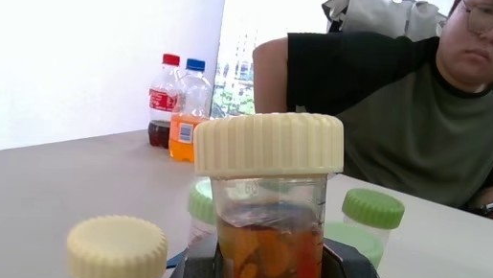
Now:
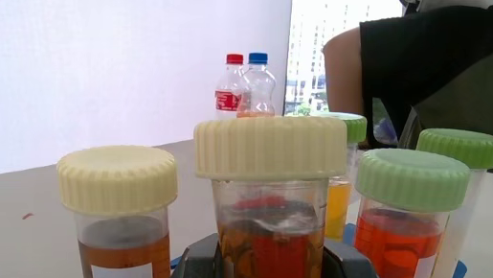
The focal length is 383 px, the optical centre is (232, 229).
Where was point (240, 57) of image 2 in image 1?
[177, 58]
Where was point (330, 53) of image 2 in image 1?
[259, 58]
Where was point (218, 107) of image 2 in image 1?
[152, 106]
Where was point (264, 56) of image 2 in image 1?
[202, 63]
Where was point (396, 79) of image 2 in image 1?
[318, 91]
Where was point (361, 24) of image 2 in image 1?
[289, 35]
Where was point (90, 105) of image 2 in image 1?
[8, 86]
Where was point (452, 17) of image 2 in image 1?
[367, 43]
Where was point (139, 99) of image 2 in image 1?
[63, 82]
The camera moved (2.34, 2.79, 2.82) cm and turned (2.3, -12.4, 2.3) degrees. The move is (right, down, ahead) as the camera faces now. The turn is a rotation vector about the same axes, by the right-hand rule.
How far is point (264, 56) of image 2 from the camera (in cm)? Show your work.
Match in image 1: (202, 63)
Lens distortion: small
With the camera's turn undone = (202, 63) rotated by (-2.3, 12.4, -2.3) degrees = (279, 80)
Parallax in y = 80 − 56 = 24 px
Pixels from centre = 80 − 229 = -149 px
Depth = (focal length × move down − pixels from centre × move ahead) / parallax = (383 × 2.79 − (-149) × 2.82) / 24 = (1068.57 − (-420.18)) / 24 = 1488.75 / 24 = 62.0 cm
